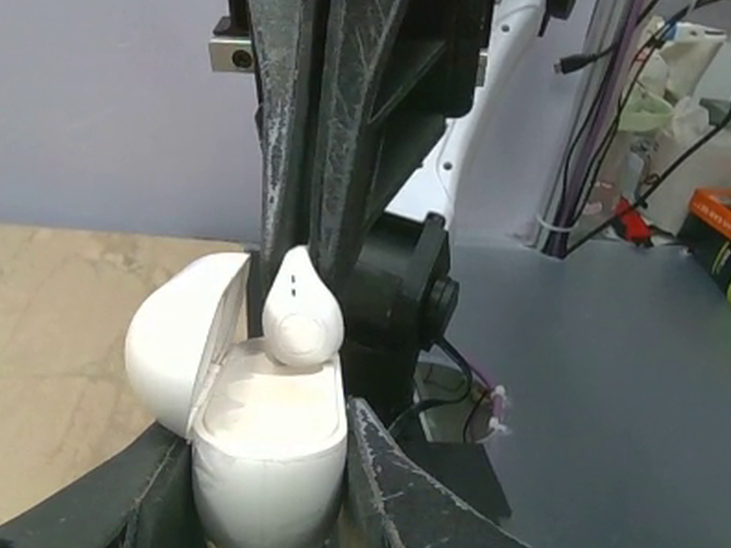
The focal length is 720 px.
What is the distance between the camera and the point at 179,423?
106 mm

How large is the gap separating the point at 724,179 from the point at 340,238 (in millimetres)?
849

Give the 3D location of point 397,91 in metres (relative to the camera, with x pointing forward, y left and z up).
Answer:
(0.169, -0.007, 0.042)

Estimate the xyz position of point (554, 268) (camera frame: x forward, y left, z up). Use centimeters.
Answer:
(77.9, -19.9, 0.5)

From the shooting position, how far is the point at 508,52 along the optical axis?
19.16 inches

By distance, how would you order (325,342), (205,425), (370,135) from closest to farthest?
(205,425) < (325,342) < (370,135)

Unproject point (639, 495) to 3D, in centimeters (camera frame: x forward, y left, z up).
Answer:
(49.9, -18.7, -15.2)

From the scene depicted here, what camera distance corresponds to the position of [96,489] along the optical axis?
90 mm

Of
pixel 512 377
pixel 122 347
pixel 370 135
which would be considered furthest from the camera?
pixel 512 377

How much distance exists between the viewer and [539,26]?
20.15 inches

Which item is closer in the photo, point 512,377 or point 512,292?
point 512,377

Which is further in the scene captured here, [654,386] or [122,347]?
[654,386]

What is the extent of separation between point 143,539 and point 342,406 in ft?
0.16

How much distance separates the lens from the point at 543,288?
0.74 meters

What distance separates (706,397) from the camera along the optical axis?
2.027 feet

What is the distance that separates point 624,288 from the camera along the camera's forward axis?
2.521ft

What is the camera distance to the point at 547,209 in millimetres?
799

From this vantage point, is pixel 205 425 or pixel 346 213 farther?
pixel 346 213

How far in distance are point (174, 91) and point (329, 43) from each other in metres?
0.57

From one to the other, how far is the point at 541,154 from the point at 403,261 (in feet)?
1.28

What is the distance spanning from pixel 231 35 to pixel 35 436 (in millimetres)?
342

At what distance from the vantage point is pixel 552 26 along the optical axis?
0.71 m

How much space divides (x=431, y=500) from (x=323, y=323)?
52 mm
